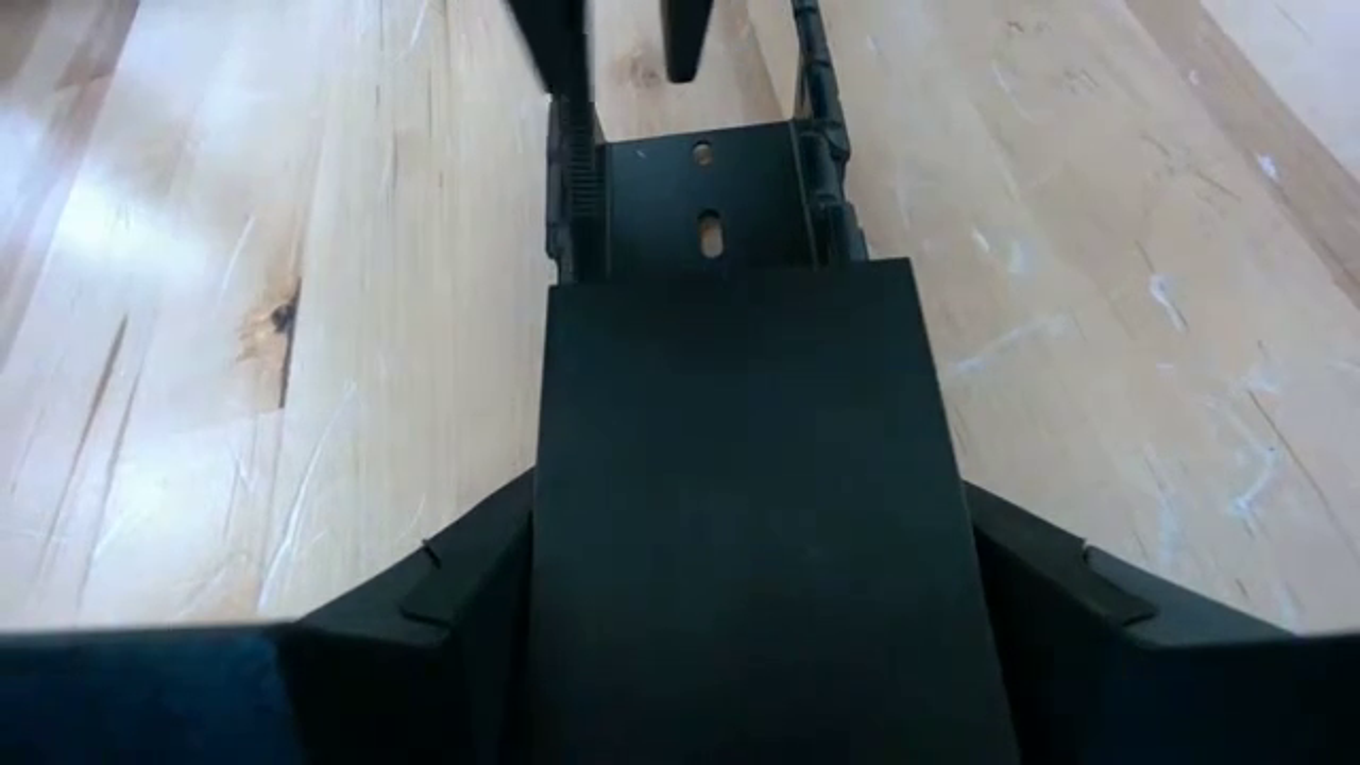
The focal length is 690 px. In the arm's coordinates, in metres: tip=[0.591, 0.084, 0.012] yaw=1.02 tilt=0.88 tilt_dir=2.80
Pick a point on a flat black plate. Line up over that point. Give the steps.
Flat black plate: pixel (732, 426)
Going straight down, the gripper lands at: (742, 498)
Error right in the picture: about 0.003 m
Error up in the picture: about -0.001 m
Picture right, in the arm's axes = (cos(yaw), sin(yaw)) = (cos(1.02), sin(1.02)) = (0.523, 0.852)
Picture up, in the arm's axes = (-sin(yaw), cos(yaw)) = (-0.852, 0.523)
Move = error right * picture right + error up * picture up = 0.003 * (0.523, 0.852) + (-0.001) * (-0.852, 0.523) = (0.002, 0.002) m
Goal = tip + move = (0.591, 0.084) + (0.002, 0.002) = (0.593, 0.086) m
Length of the move = sqrt(0.002^2 + 0.002^2) = 0.003 m
Lined up before moving (within 0.02 m)? 0.003 < 0.02, so yes
